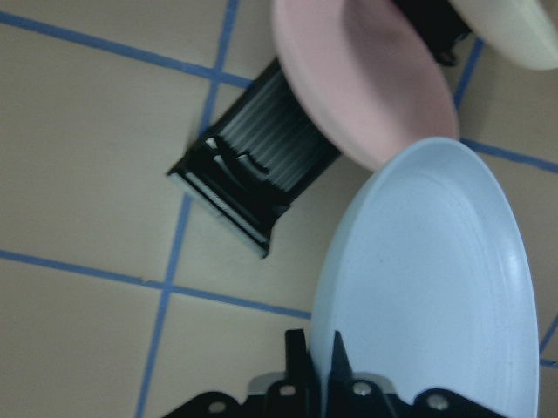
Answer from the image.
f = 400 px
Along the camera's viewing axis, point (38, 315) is 0.462 m out.
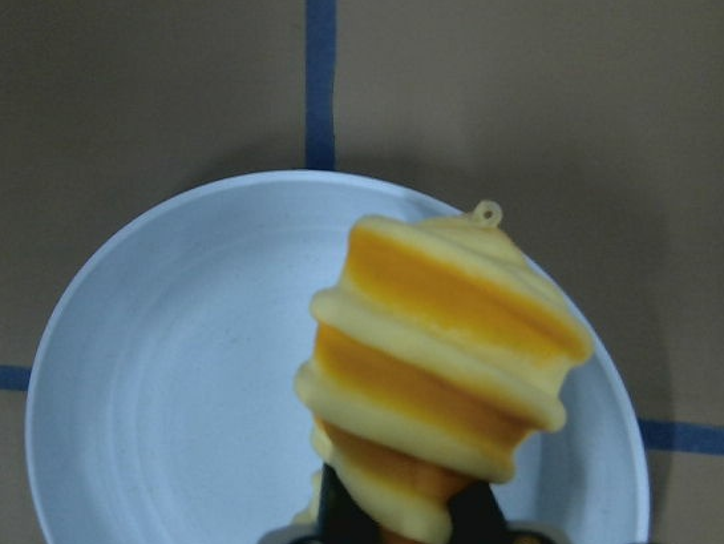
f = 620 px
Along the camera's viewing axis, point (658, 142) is 0.183 m out.
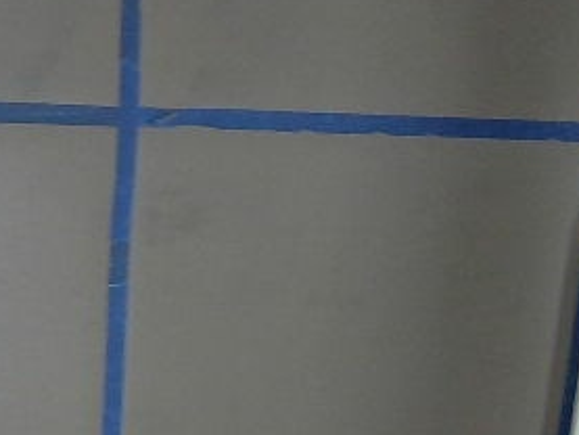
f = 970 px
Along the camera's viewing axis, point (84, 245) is 0.471 m out.
